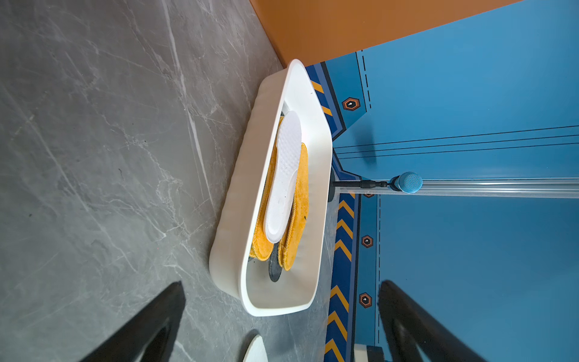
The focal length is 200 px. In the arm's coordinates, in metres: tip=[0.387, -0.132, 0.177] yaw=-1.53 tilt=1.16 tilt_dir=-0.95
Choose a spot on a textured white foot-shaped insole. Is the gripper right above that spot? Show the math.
Textured white foot-shaped insole: pixel (288, 142)
Where the gripper would land: (114, 248)
Gap right in the image: about 0.218 m
Gap up in the image: about 0.122 m
Image right, in the arm's axes = (cos(yaw), sin(yaw)) = (cos(-1.53), sin(-1.53)) = (0.041, -0.999)
Image up, in the arm's axes = (-sin(yaw), cos(yaw)) = (0.999, 0.041)
Move = gap right * image right + gap up * image up = 0.218 * (0.041, -0.999) + 0.122 * (0.999, 0.041) = (0.131, -0.213) m
New position = tip + move = (0.387, -0.132) + (0.131, -0.213) = (0.518, -0.345) m
Length of the move = sqrt(0.131^2 + (-0.213)^2) = 0.250 m
Lined up (within 0.02 m)? 0.250 >= 0.02, so no
